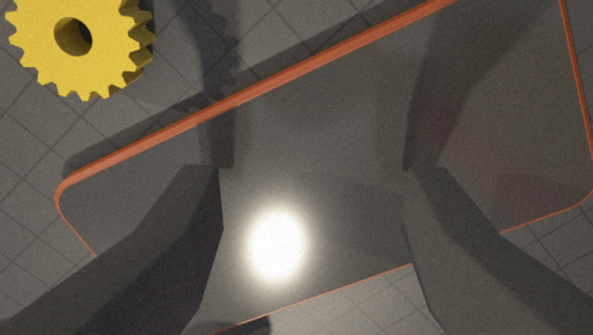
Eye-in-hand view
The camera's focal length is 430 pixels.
**Question:** side-to-side offset of the gear seen at (68, 49) from fingertips
Round it.
**Answer:** I'd say 6cm left.

**Question:** How far should you strafe to line up with the surface at (588, 236)? Round it.
**Answer:** Best guess: 9cm right.

**Question:** the surface at (232, 164) relative to the jaws, all three axes please
Round it.
**Answer:** Move 2cm left, 0cm up and 1cm forward.

**Question:** Which way is the surface at (108, 56) from the fingertips, left or right, and how far? Round it.
**Answer:** Roughly 5cm left for the surface at (108, 56).

**Question:** Relative to the TCP, is the phone seen at (356, 151) off to the right?
**Answer:** Yes

**Question:** Up or down, in the image from the gripper's camera, to point the fingers at the gear seen at (68, 49)?
**Answer:** Camera frame says up.

**Question:** Robot, how far forward along the approach axis is the surface at (588, 236) from your fingertips? Round it.
**Answer:** Around 2cm forward.

